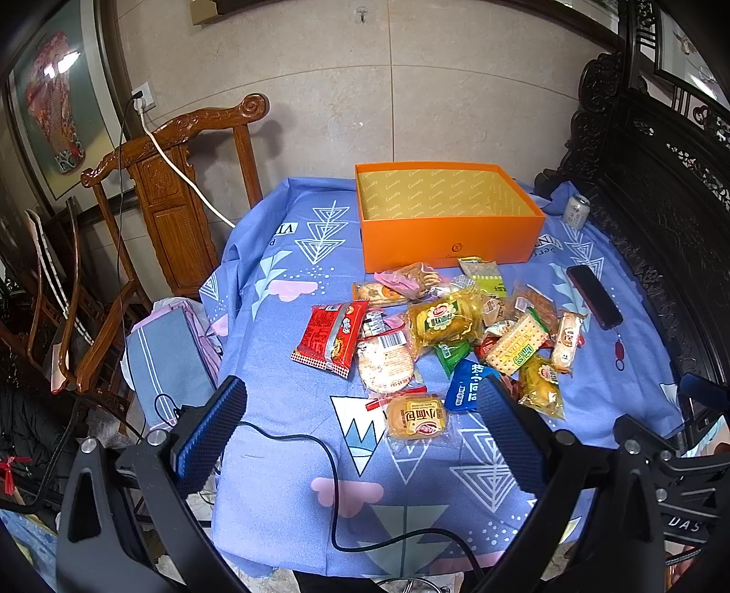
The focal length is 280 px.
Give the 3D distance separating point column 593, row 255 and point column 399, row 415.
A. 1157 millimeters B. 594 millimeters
B
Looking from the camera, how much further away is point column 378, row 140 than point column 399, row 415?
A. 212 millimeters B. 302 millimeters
B
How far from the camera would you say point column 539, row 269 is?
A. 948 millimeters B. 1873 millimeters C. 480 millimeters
C
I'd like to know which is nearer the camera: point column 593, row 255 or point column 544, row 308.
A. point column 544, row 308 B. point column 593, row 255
A
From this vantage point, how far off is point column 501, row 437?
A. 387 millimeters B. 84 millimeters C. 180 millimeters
B
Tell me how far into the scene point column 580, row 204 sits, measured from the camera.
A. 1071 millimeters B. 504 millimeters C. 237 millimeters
B
